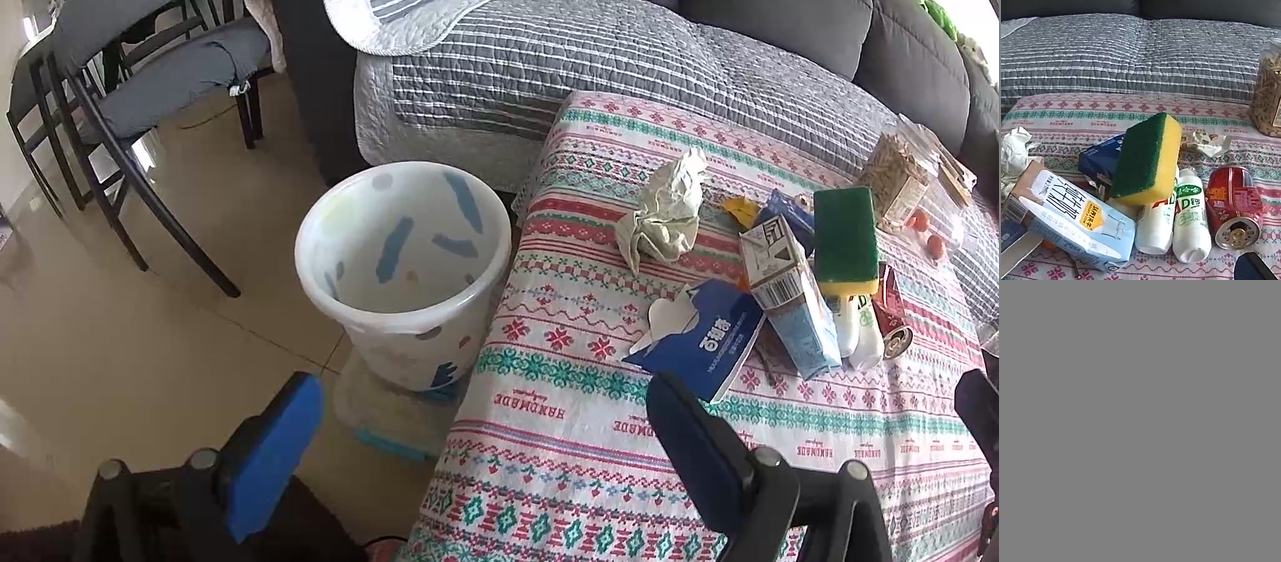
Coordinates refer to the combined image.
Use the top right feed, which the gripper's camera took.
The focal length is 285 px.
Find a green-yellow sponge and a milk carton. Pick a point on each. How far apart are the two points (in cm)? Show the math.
Green-yellow sponge: at (1148, 159), depth ≈ 25.9 cm
Milk carton: at (1069, 219), depth ≈ 23.8 cm
Gap in the image plane ≈ 8.6 cm
Depth gap = 25.9 − 23.8 = 2.1 cm
Distance = √(gap in the image plane² + depth gap²) = √(8.6² + 2.1²) = 8.9 cm
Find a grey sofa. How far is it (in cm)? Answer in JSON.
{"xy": [1162, 3], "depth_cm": 83.0}
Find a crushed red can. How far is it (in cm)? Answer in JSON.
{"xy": [1236, 210], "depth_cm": 27.1}
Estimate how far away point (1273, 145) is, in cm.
39.8
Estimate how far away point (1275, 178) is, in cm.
34.4
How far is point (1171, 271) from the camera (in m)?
0.265
